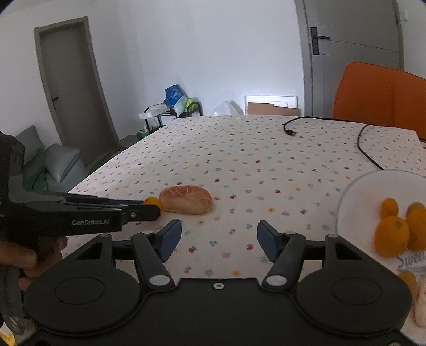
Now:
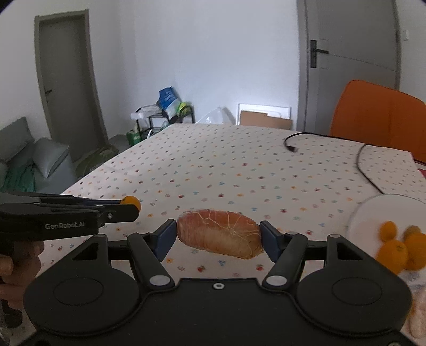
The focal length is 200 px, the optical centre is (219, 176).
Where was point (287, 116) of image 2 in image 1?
[294, 105]
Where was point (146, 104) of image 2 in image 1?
[154, 103]
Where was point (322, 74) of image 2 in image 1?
[325, 60]
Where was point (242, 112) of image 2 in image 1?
[249, 104]
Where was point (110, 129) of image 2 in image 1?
[120, 131]
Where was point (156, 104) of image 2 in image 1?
[163, 103]
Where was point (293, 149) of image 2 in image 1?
[292, 133]
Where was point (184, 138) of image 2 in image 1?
[185, 131]
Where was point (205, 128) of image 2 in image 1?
[206, 120]
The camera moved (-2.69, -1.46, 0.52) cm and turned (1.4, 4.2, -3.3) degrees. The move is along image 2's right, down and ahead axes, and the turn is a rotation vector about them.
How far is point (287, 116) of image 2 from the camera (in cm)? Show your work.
Same point in image 1: (294, 105)
Lens distortion: too large to triangulate
Estimated depth ~ 154.3 cm
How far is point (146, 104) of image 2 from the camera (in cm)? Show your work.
Same point in image 1: (154, 103)
Lens distortion: too large to triangulate
Estimated depth ~ 209.1 cm
